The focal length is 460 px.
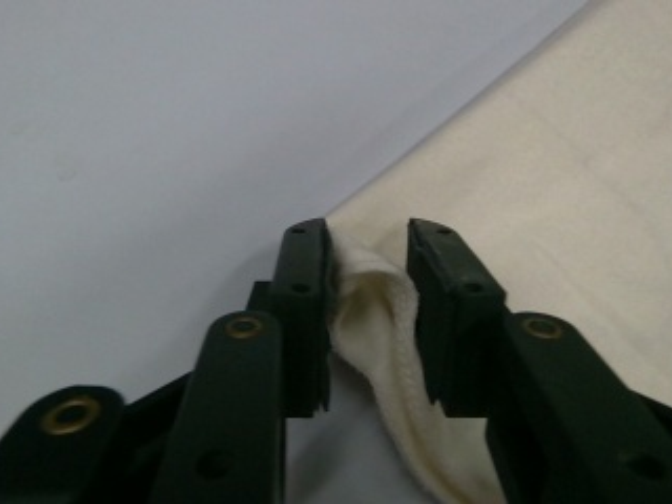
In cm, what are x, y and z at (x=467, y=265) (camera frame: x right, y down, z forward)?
(2.3, 0.2, 8.0)

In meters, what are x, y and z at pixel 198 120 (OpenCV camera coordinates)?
(-0.040, -0.038, 0.131)

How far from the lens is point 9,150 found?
0.403ft

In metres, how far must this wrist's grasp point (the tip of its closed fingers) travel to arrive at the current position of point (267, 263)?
0.027

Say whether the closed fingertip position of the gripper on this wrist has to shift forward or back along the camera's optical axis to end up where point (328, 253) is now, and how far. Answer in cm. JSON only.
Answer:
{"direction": "back", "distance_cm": 1.9}

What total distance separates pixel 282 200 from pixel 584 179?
8.2 cm

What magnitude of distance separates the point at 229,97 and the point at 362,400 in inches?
3.70

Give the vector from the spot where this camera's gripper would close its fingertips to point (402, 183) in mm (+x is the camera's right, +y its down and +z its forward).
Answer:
(7, -24, 4)

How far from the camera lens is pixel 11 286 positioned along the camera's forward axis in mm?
108

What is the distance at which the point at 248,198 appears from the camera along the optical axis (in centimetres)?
12.2

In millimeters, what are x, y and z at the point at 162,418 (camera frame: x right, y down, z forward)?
(-24, 24, 64)

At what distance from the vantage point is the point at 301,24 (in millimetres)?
150

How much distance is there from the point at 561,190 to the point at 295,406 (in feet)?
0.297

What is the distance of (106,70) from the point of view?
0.136 meters

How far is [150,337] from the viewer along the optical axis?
0.106m

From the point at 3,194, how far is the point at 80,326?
44 mm

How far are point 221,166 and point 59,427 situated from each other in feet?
0.276

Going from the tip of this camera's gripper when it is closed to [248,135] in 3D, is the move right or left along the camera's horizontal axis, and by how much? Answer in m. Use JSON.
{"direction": "left", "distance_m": 0.035}

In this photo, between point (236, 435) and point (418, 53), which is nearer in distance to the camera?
point (236, 435)

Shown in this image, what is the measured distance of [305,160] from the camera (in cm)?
12.9

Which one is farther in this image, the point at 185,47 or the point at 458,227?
the point at 185,47

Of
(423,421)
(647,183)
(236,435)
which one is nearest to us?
(236,435)

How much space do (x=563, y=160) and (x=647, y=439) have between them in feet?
0.328

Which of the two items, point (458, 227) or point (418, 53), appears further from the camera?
point (418, 53)

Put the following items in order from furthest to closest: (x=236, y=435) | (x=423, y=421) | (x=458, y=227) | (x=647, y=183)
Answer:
1. (x=647, y=183)
2. (x=458, y=227)
3. (x=423, y=421)
4. (x=236, y=435)

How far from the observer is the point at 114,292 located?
0.360 feet

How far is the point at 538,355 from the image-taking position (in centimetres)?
6.3
